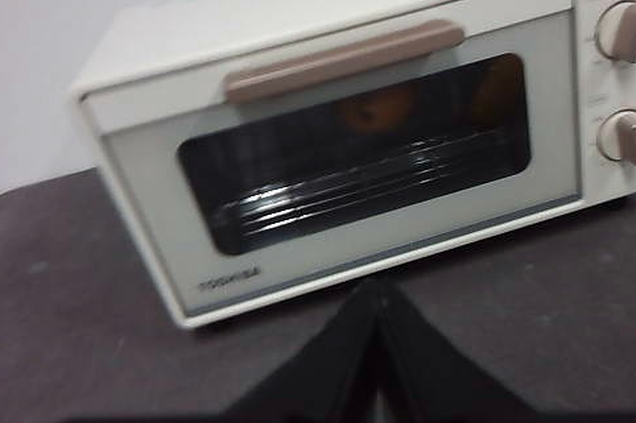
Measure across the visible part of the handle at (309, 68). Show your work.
Physical size: about 13.3 cm
Endpoints: (226, 91), (462, 29)
Size in pixels = sqrt((462 - 226)^2 + (91 - 29)^2) = 244 px
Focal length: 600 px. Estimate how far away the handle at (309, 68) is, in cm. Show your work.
Distance = focal length * physical size / size in pixels = 600 * 13.3 / 244 = 32.7 cm
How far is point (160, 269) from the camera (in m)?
0.389
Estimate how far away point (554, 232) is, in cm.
46.6
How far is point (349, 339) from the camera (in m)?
0.101
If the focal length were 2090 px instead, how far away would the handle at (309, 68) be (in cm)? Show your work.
Distance = focal length * physical size / size in pixels = 2090 * 13.3 / 244 = 113.9 cm
